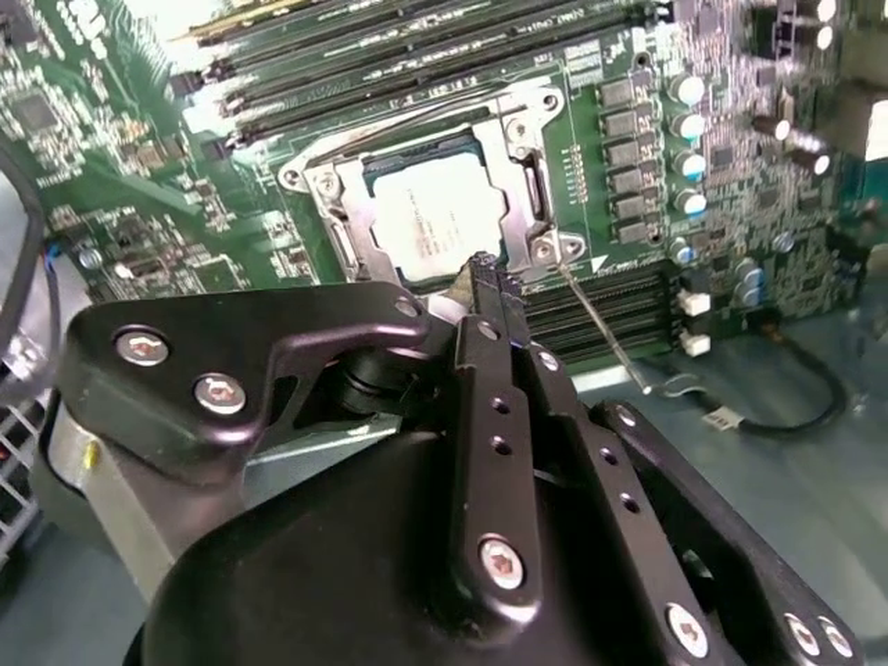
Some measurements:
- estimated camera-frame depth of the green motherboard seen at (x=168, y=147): 19.1 cm
